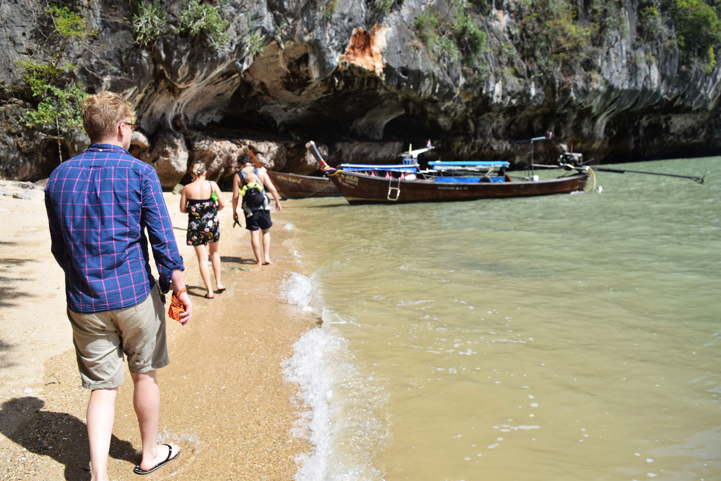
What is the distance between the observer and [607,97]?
2670 cm

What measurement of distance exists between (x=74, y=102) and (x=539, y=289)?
11.1m

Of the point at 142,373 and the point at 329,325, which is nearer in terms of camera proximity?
the point at 142,373

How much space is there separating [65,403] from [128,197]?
1.65m

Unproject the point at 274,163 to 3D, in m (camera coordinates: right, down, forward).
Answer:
(-3.48, -3.12, 17.80)

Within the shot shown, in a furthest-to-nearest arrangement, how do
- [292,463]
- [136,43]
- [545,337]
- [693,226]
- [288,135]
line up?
1. [288,135]
2. [136,43]
3. [693,226]
4. [545,337]
5. [292,463]

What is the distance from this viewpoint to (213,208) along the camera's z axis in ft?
16.9

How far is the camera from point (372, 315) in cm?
448

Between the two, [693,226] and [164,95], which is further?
[164,95]

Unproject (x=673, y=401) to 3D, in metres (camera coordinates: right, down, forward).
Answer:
(2.10, 1.08, 2.94)

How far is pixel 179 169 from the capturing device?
1420cm

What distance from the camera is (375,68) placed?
16.6m

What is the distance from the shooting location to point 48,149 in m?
11.1

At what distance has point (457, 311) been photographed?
4539 millimetres

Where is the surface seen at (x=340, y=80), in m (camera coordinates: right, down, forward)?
(-0.78, -6.11, 16.78)

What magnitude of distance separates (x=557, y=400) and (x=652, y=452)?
60cm

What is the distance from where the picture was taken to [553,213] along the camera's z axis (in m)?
11.4

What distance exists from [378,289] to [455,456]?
9.79 feet

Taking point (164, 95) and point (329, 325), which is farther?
point (164, 95)

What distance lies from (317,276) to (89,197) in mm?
4270

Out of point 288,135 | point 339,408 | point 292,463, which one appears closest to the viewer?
point 292,463

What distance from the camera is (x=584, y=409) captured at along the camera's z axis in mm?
2859

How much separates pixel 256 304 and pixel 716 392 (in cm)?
411
